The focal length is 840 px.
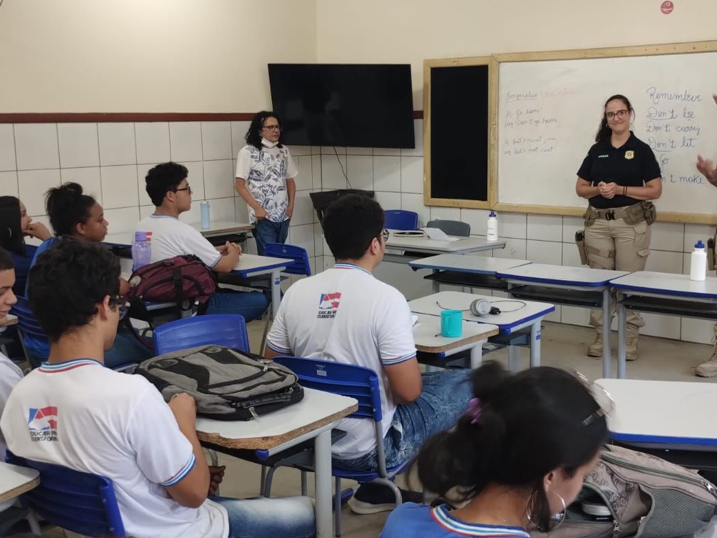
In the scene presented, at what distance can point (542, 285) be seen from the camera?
14.5ft

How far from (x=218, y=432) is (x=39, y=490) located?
42 cm

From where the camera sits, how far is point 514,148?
20.9 ft

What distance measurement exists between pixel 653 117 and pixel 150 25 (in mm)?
3680

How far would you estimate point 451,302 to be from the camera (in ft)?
12.5

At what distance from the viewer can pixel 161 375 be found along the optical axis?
7.48 ft

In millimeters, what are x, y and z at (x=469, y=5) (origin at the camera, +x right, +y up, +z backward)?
(873, 2062, -6494)

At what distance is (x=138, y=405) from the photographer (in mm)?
1839

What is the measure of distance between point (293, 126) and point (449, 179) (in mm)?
1405

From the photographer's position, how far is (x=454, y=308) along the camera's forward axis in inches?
146

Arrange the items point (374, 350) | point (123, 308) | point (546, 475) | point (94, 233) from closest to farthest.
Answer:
point (546, 475) < point (374, 350) < point (123, 308) < point (94, 233)

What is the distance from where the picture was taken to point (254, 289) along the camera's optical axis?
5008 mm

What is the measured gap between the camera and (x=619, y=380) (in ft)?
8.35

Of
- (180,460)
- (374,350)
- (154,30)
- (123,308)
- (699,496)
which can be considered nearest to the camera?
(699,496)

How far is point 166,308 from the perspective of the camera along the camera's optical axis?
4.18 metres

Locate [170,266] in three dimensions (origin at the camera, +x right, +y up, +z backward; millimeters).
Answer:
(-901, 12, -4061)

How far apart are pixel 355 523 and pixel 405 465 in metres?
0.60

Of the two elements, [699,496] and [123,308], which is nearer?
[699,496]

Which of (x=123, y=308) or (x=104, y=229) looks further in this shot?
(x=104, y=229)

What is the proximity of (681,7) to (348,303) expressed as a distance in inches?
155

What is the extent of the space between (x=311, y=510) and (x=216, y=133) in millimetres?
4898

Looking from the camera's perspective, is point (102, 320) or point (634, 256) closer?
point (102, 320)

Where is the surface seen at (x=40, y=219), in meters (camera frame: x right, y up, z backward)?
(-2.09, 0.33, -5.63)
